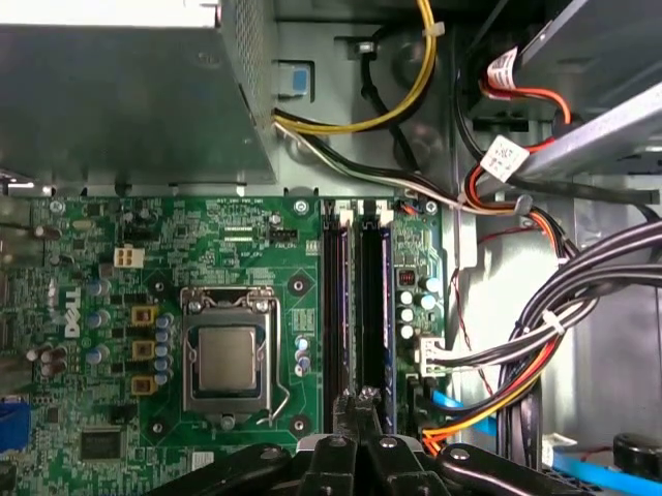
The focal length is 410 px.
Which would the camera see as farther away: the point at <204, 152> or the point at <22, 318>? Reply in plain English.
=> Between the point at <204, 152> and the point at <22, 318>, the one lying at greater depth is the point at <22, 318>.
The point at <628, 69> is how far from the camera? (in m) Reply in plain English.
=> The distance from the camera to the point at <628, 69> is 0.182 m.
nearer the camera? the point at <481, 32> or the point at <67, 122>
Reply in plain English.
=> In the comparison between the point at <481, 32> and the point at <67, 122>, the closer to the camera is the point at <67, 122>.
Estimate depth: the point at <122, 246>. (in m) Reply in plain English.
=> The camera sees the point at <122, 246> at a depth of 0.222 m.
So how far away from us is the point at <411, 322> in this picture? (in m) Reply in plain English.
=> The camera is separated from the point at <411, 322> by 0.224 m.
Straight-line distance, the point at <204, 152> to the point at <481, 32>? (in m) Reply in plain English.
=> The point at <481, 32> lies at a distance from the point at <204, 152> of about 0.161 m.
Please estimate how far the point at <122, 246> lies from the point at <411, 322>. (in m) Reply in plain English.
=> The point at <411, 322> lies at a distance from the point at <122, 246> of about 0.163 m.
